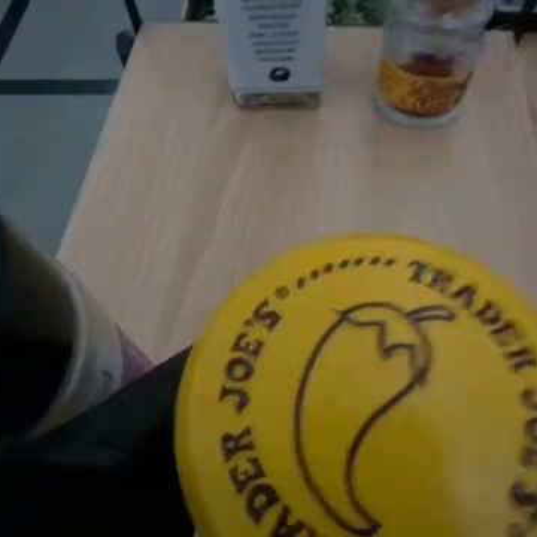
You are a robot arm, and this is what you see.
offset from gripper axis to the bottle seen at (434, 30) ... 2in right and 3in up
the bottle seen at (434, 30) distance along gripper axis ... 4in
